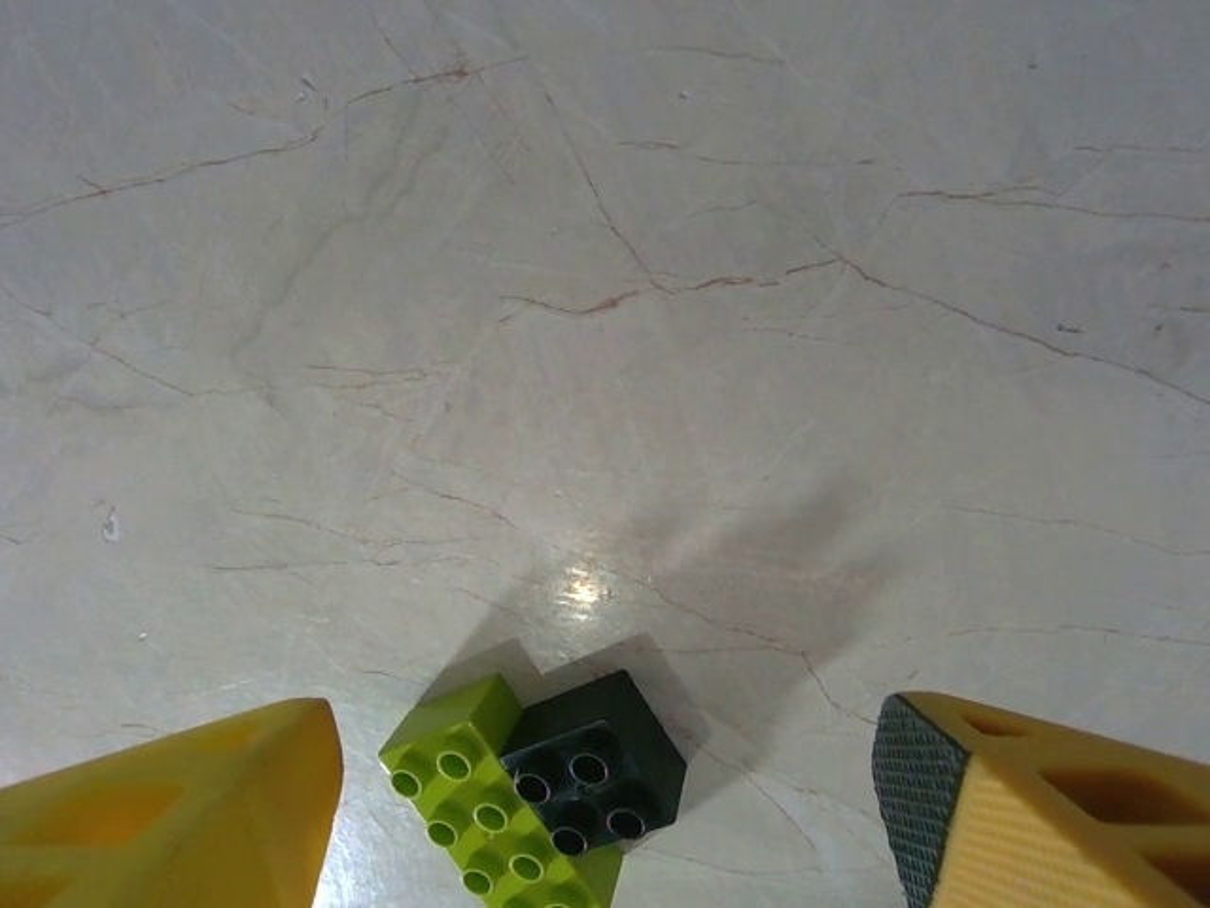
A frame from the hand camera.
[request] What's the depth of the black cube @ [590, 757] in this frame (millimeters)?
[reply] approx. 169 mm
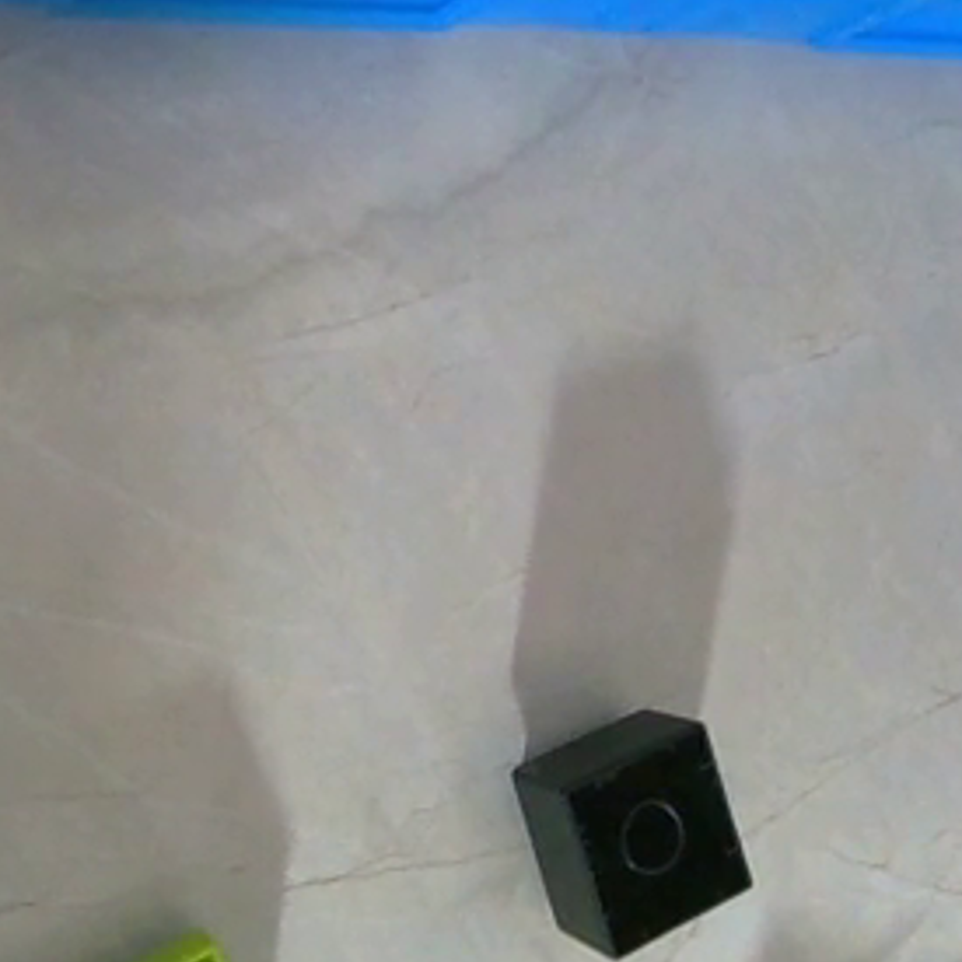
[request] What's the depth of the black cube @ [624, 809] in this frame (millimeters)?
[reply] approx. 240 mm
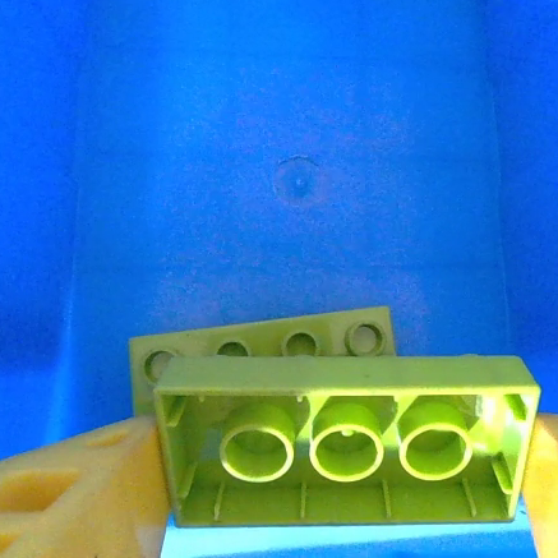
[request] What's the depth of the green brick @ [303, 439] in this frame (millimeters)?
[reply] approx. 90 mm
